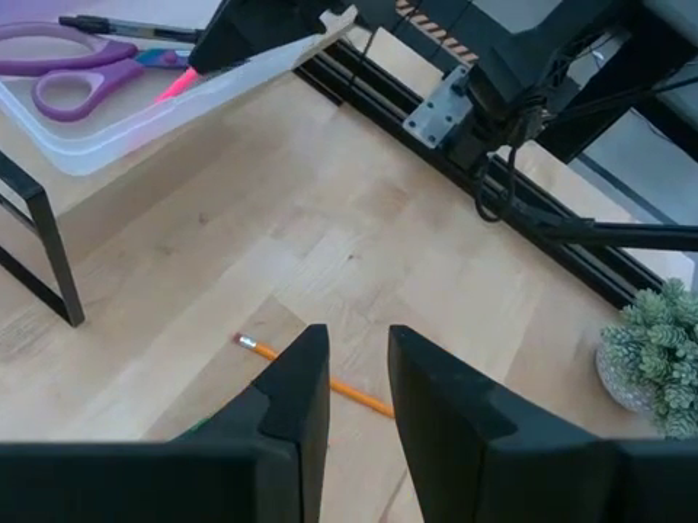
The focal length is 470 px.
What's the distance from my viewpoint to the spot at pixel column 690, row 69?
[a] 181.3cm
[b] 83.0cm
[b] 83.0cm
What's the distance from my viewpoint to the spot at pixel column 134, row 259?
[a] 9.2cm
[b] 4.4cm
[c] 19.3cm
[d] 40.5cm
[d] 40.5cm
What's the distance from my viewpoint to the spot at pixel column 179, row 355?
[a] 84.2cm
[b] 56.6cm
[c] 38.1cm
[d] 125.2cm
[c] 38.1cm
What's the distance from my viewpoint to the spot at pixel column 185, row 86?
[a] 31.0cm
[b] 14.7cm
[a] 31.0cm
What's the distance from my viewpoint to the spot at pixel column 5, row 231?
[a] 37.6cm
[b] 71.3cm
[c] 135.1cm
[a] 37.6cm
